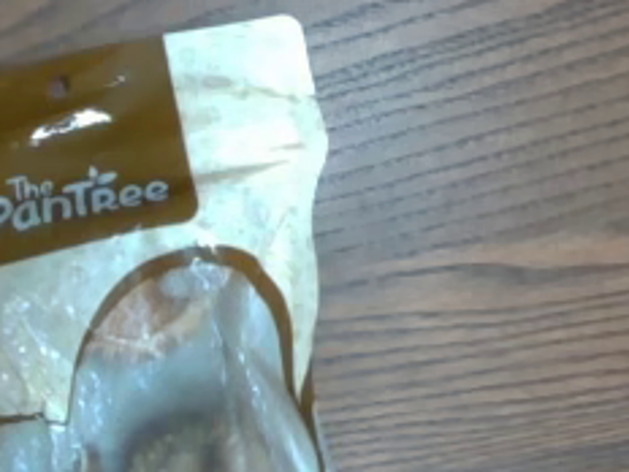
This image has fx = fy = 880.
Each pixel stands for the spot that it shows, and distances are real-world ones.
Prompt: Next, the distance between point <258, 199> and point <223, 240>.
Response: 1.7 cm

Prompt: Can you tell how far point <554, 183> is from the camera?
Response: 30.7 cm

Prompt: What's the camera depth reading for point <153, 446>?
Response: 26.7 cm

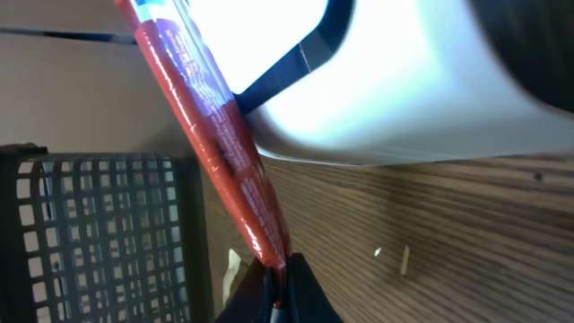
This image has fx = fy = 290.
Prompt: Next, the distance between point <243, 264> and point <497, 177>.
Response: 27.8 cm

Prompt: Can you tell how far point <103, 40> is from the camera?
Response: 76.1 cm

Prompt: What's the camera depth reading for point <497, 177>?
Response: 8.7 cm

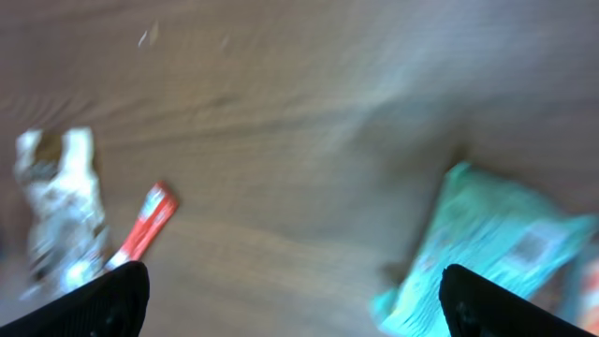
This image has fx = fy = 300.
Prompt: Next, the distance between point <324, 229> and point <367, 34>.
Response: 15.0 cm

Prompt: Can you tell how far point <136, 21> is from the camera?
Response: 28.8 cm

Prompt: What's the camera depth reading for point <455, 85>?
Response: 18.8 cm

